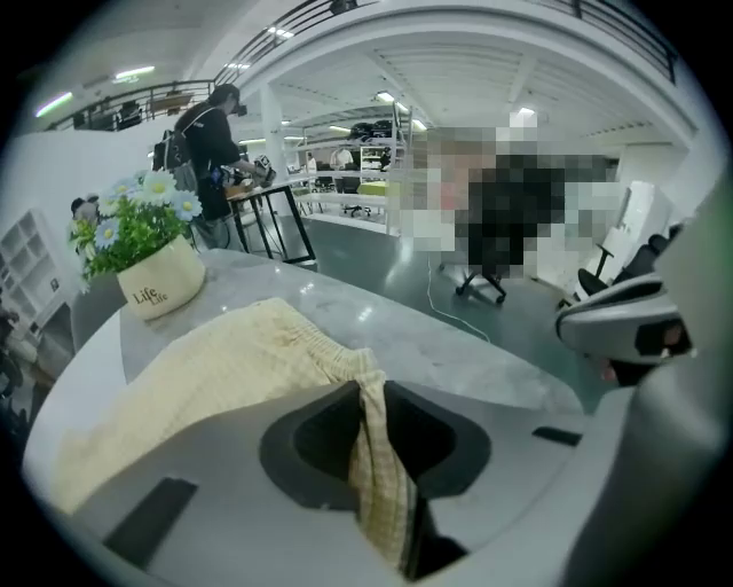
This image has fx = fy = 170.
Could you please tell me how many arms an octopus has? Eight arms
Which sits closer to the camera, the point at (402, 253) or the point at (367, 308), in this frame? point at (367, 308)
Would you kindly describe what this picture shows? A gripper holds a pale yellow piece of cloth over a table with a potted plant, while a person wearing a backpack stands at another table in the background.
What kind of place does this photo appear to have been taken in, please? It appears to be a large indoor workspace with an upper level and railings.
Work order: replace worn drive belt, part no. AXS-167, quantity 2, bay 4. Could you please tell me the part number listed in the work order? The part number listed is AXS-167.
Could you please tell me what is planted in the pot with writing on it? White and blue flowers
